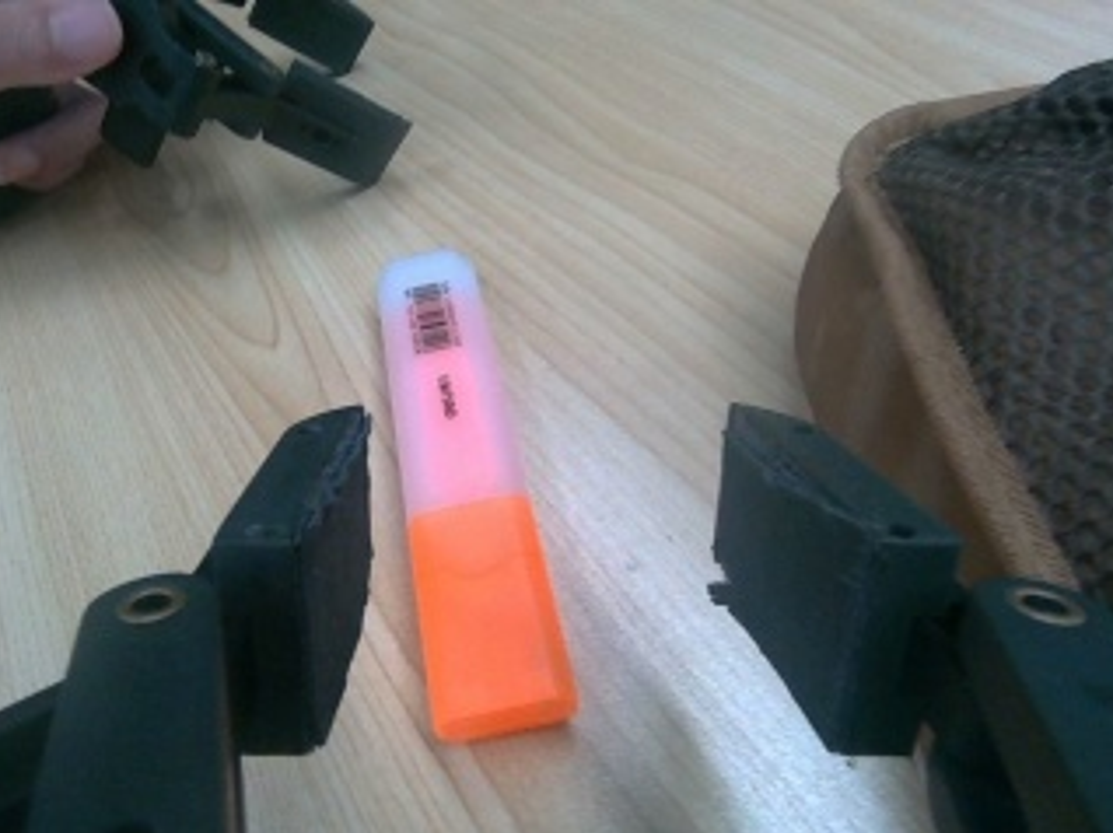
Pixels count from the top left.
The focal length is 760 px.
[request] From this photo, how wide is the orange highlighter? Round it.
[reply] 2 centimetres
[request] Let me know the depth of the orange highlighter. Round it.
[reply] 13 centimetres
